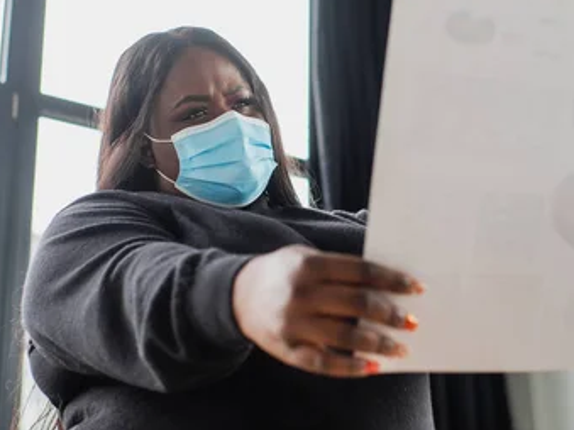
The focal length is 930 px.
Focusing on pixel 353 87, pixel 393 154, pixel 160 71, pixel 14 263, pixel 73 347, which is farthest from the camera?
pixel 353 87

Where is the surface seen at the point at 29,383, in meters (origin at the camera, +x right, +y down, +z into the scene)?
(-0.49, 0.32, 1.83)

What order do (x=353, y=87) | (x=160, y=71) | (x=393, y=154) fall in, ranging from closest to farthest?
1. (x=393, y=154)
2. (x=160, y=71)
3. (x=353, y=87)

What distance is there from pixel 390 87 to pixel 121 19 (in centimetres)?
166

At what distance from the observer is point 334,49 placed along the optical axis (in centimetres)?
242

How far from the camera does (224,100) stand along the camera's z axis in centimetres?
112

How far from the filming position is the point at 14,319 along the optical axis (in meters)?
1.77

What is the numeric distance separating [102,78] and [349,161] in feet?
2.09

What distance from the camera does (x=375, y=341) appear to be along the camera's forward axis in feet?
1.87

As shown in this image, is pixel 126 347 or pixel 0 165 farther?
pixel 0 165

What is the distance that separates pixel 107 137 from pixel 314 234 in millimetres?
309

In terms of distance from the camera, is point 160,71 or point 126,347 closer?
point 126,347

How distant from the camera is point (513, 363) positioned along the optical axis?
0.70 meters

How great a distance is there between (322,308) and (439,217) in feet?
0.44

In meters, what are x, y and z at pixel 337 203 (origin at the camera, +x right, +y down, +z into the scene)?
(0.12, -0.03, 2.26)

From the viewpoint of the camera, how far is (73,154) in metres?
2.06

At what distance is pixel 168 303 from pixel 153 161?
0.52 meters

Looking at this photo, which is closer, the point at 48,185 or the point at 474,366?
the point at 474,366

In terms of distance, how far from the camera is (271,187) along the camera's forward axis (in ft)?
3.87

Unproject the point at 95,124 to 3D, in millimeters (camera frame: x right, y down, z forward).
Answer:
(-420, -200, 2076)

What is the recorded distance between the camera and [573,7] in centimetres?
73

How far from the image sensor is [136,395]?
2.73 ft

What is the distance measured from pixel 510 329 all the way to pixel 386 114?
0.19m
